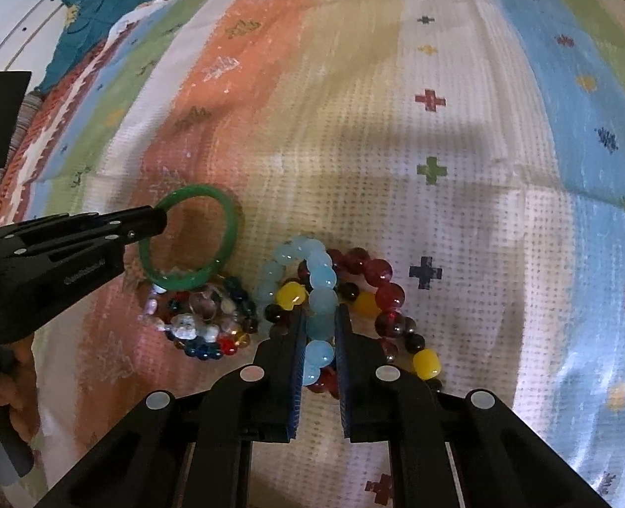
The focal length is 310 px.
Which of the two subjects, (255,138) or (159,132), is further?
(159,132)

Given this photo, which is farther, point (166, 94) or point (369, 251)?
point (166, 94)

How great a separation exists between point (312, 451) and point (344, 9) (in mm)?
355

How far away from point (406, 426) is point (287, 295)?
95 mm

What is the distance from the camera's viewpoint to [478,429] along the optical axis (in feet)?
0.172

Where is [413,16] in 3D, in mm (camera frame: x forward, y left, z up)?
(203, -89, 215)

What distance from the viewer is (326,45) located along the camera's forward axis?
0.214 metres

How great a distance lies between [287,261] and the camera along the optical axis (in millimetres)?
161

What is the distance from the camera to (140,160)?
23.1 centimetres

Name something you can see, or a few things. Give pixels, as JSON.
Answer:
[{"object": "mixed-colour bead bracelet", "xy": [207, 323]}, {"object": "dark red bead bracelet", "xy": [383, 274]}, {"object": "pale blue bead bracelet", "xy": [320, 281]}]

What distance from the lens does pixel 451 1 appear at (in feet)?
0.658

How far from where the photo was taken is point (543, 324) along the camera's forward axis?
116 mm

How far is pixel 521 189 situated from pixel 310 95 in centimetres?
15.4

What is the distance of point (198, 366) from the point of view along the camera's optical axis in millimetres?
164

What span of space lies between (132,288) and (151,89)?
221 millimetres

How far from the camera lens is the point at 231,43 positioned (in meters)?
0.253

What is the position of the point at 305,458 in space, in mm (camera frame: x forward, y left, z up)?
(133, 5, -106)

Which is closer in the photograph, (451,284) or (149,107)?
(451,284)
